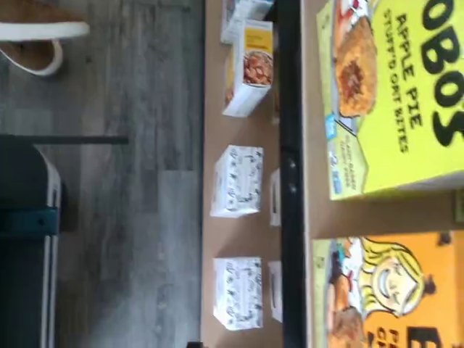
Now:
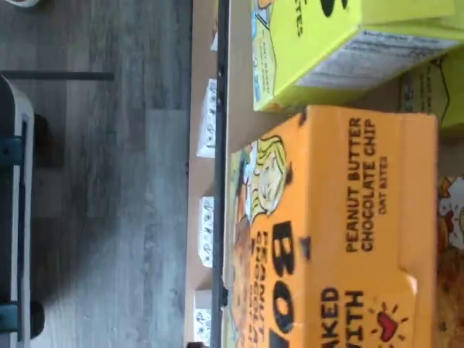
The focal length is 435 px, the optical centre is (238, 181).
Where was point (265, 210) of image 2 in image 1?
[391, 310]
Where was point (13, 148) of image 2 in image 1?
[48, 220]
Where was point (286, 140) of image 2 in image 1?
[418, 252]
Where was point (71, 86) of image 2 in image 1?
[85, 150]
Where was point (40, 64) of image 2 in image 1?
[56, 130]
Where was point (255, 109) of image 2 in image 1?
[332, 198]
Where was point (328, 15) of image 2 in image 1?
[445, 145]
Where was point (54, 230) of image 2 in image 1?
[66, 294]
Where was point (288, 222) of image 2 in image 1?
[433, 329]
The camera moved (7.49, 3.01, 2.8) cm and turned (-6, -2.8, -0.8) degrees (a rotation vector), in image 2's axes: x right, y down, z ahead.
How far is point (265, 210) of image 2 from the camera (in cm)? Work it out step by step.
Same point in image 1: (391, 310)
Lens distortion: small
With the camera's turn undone = (391, 310) rotated by (6, 2.8, 0.8) degrees = (410, 266)
Shift in x = 410 - 265 = 145 px
Pixels from centre = 410 - 238 = 172 px
Depth = (focal length * move right - pixels from centre * move ahead) / shift = (435 * 7.49 - 172 * 2.8) / 145 = (3258.15 - 481.6) / 145 = 2776.55 / 145 = 19.1 cm
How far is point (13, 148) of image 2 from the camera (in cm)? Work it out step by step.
Same point in image 1: (48, 220)
Lens distortion: small
With the camera's turn undone = (48, 220) rotated by (6, 2.8, 0.8) degrees = (73, 172)
Shift in x = 73 - 13 = 60 px
Pixels from centre = 73 - 238 = -165 px
Depth = (focal length * move right - pixels from centre * move ahead) / shift = (435 * 7.49 - (-165) * 2.8) / 60 = (3258.15 - (-462)) / 60 = 3720.15 / 60 = 62.0 cm
